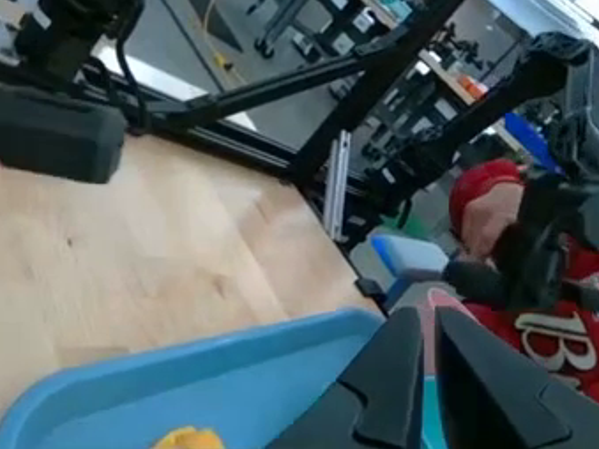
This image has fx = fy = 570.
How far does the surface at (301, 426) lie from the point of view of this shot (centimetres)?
6.4 centimetres
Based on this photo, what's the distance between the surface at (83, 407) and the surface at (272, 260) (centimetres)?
30.7 centimetres
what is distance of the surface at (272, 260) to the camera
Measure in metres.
0.617 metres
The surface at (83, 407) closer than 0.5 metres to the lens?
yes
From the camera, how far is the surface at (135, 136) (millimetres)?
615 millimetres
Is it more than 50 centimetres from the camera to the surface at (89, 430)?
no
